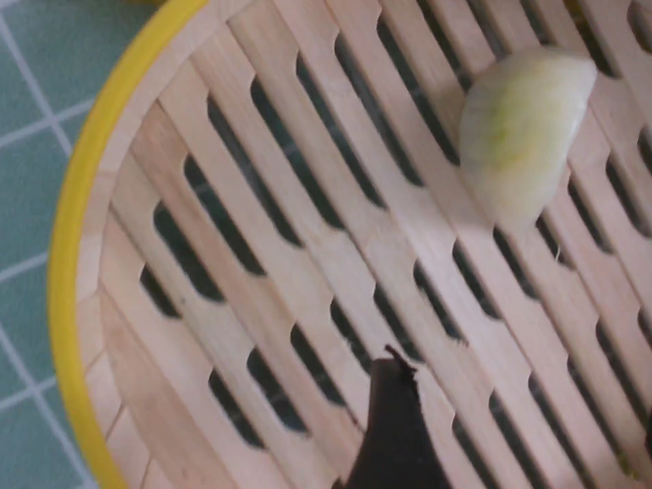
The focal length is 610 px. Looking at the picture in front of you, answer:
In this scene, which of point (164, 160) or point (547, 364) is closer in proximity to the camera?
point (164, 160)

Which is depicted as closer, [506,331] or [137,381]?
[137,381]

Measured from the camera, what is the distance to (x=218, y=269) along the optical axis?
0.179m

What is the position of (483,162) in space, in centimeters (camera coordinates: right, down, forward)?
(4.3, -2.3, 17.3)

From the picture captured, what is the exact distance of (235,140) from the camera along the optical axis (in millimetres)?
181

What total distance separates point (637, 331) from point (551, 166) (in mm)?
70

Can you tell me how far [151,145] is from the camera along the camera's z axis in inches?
6.89

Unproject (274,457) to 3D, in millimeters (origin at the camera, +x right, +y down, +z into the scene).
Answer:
(-16, 65, 185)

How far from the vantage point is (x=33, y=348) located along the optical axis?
0.195 m

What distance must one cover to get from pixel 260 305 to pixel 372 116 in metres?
0.068

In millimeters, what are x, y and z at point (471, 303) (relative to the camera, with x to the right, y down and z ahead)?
(46, 19, 195)

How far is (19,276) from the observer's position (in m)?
0.192

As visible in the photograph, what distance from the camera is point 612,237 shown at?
0.200 m

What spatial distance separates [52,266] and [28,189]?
0.069 meters

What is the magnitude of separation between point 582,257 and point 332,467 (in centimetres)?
10.3

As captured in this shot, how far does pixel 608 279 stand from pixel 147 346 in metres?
0.145

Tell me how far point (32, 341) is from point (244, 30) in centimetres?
11.9

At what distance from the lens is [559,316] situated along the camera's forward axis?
199 mm

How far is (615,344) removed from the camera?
0.203 metres

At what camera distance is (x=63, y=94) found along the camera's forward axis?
190 millimetres
